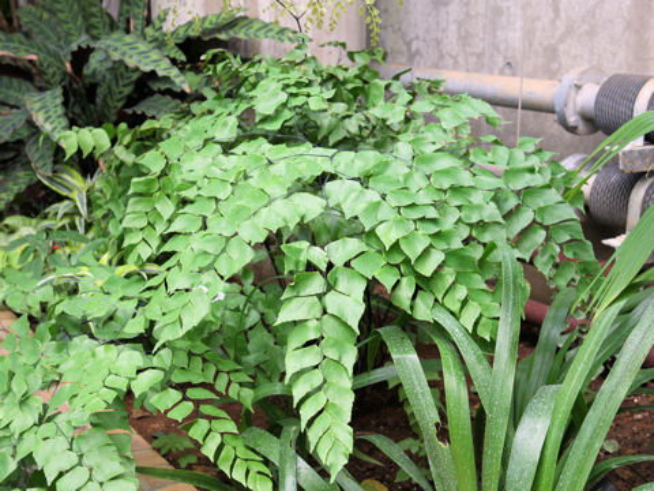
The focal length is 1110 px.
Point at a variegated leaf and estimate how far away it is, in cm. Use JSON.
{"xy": [254, 32], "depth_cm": 245.0}
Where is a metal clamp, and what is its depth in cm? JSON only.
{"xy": [578, 100], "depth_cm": 196.4}
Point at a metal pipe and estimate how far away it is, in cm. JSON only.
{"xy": [487, 86], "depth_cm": 218.1}
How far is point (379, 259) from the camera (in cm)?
139.8
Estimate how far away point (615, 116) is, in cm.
187.1
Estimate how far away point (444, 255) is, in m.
1.43
